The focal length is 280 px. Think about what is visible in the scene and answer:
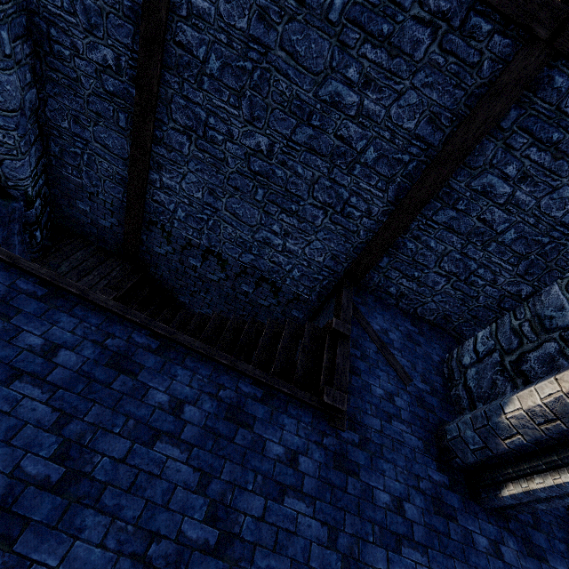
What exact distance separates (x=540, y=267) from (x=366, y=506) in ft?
17.6

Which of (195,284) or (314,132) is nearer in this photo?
(314,132)

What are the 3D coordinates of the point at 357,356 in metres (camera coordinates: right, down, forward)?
(1.31, 1.27, 5.07)

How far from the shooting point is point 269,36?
14.1ft

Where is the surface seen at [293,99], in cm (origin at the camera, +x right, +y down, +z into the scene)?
(16, -308, 473)

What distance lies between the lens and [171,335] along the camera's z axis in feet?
12.3

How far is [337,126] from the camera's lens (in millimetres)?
4824

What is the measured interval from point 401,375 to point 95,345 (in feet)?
15.7

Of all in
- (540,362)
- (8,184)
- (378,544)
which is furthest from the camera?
(8,184)

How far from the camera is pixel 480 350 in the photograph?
524 centimetres

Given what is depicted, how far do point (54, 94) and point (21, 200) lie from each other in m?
2.17

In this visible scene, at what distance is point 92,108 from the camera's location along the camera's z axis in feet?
18.2

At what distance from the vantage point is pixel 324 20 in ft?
13.4

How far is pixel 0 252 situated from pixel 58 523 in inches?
124

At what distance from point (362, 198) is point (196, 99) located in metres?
3.48

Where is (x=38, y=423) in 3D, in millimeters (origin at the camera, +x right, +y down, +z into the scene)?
(-2304, 1304, 2666)

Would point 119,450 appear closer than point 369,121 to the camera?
Yes

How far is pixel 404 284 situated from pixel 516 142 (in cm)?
309

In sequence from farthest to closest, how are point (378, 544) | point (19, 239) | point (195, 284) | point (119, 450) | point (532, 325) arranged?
1. point (195, 284)
2. point (19, 239)
3. point (532, 325)
4. point (378, 544)
5. point (119, 450)

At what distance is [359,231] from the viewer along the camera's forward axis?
5852mm

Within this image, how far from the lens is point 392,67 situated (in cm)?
421

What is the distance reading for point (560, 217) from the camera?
16.1 feet
